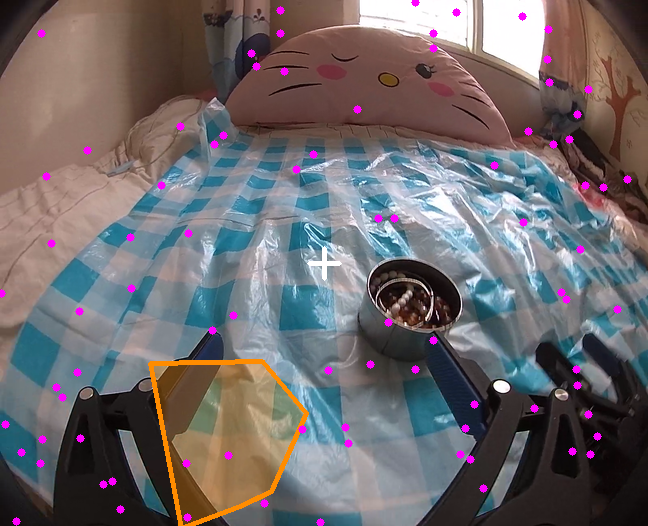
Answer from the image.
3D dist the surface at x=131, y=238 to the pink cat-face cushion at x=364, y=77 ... 82.6 centimetres
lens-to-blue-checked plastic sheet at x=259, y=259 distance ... 29.1 centimetres
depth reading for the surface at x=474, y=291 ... 25.9 centimetres
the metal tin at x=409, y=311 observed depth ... 22.3 centimetres
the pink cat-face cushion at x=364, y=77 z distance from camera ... 66.7 centimetres
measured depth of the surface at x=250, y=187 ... 46.9 centimetres
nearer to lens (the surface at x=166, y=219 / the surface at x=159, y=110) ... the surface at x=166, y=219
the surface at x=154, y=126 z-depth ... 54.9 centimetres
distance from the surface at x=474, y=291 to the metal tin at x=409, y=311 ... 10.7 centimetres
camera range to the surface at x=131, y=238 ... 28.8 centimetres
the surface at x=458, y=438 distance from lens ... 14.3 centimetres
